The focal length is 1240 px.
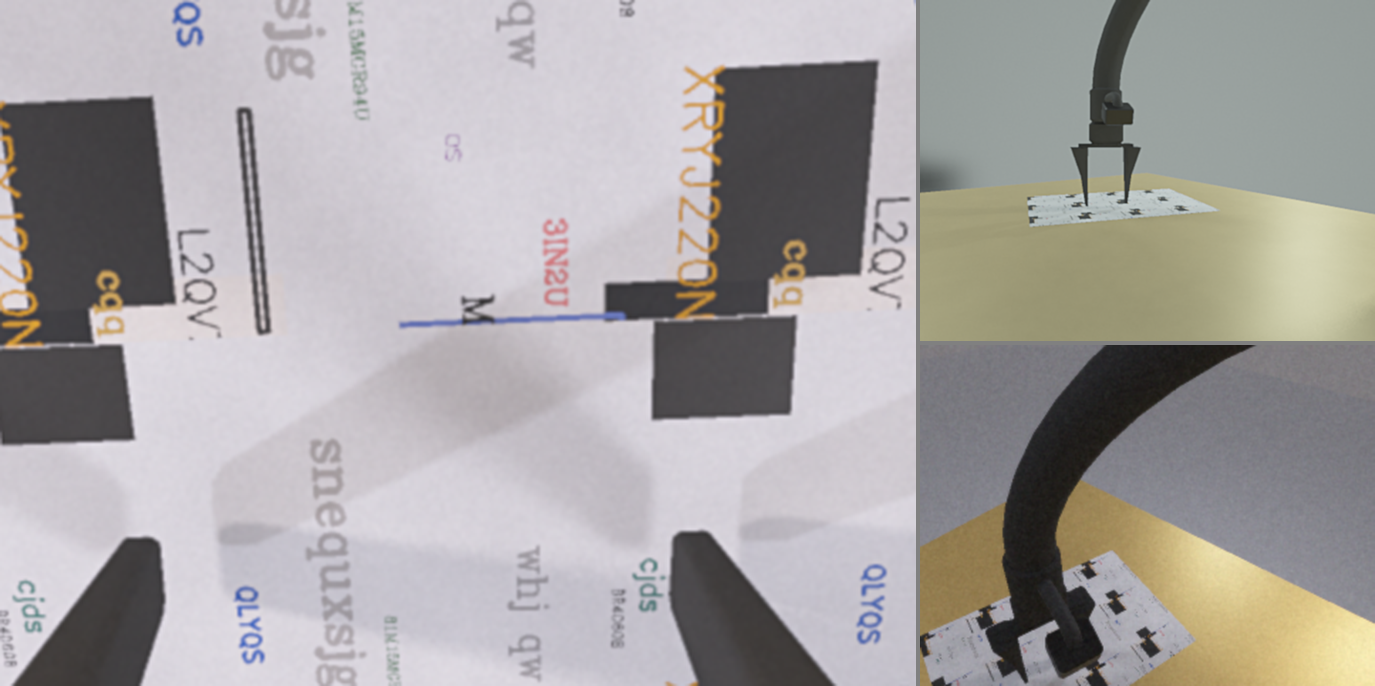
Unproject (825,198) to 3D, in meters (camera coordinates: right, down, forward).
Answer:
(0.042, -0.017, 0.144)

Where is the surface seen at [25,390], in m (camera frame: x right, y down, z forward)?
(-0.053, 0.006, 0.148)

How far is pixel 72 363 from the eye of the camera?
5.80 inches

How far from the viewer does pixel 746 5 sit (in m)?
0.14

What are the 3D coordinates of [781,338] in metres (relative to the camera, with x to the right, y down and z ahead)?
(0.038, -0.001, 0.150)

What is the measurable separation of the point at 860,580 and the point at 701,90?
0.219ft

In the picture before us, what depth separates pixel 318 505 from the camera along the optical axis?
155mm

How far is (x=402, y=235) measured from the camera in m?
0.14

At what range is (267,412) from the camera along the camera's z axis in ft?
0.49

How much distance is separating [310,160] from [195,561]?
54 millimetres

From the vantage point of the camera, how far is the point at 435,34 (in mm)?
136

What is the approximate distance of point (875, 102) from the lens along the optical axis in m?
0.14

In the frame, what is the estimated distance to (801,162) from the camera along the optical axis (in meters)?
0.14

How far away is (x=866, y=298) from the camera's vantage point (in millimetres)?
148
